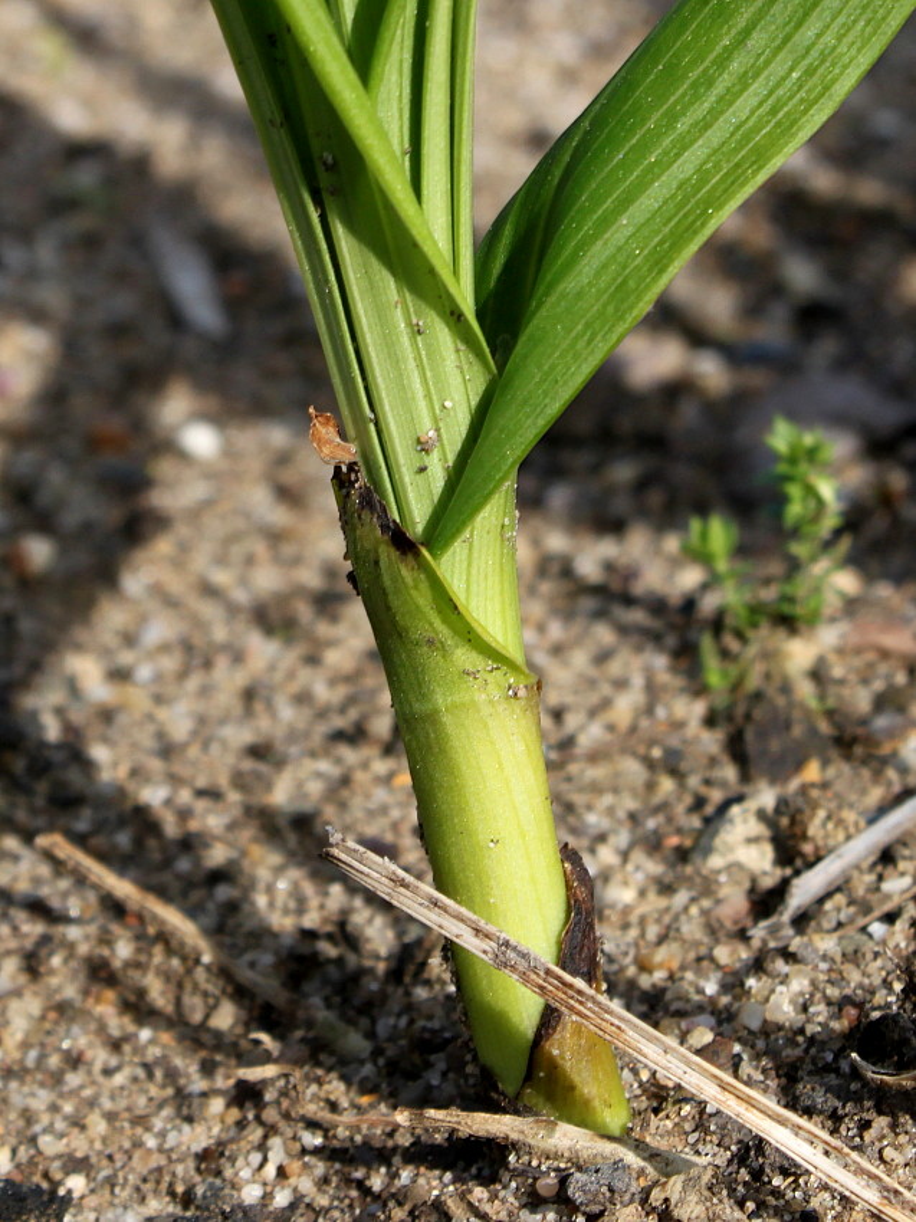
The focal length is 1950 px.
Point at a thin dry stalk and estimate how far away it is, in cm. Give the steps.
Location: (164, 920)
Edges: (38, 837), (299, 1009)
Apparent size = √((299 - 38)² + (1009 - 837)²) = 313 px
True size ≈ 3.4 cm
Depth = focal length × true size / apparent size = 1950 × 3.4 / 313 = 21.2 cm
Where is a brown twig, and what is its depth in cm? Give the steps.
Location: (522, 1136)
Edges: (301, 1113), (701, 1165)
Apparent size = √((701 - 301)² + (1165 - 1113)²) = 403 px
True size ≈ 3.6 cm
Depth = focal length × true size / apparent size = 1950 × 3.6 / 403 = 17.4 cm
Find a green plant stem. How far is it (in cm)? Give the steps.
Location: (473, 795)
Edges: (353, 467), (577, 1117)
Apparent size = √((577 - 353)² + (1117 - 467)²) = 688 px
True size ≈ 6.0 cm
Depth = focal length × true size / apparent size = 1950 × 6.0 / 688 = 17.0 cm
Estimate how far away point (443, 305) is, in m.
0.160
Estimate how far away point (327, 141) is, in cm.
15.7
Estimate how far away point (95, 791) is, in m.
0.243
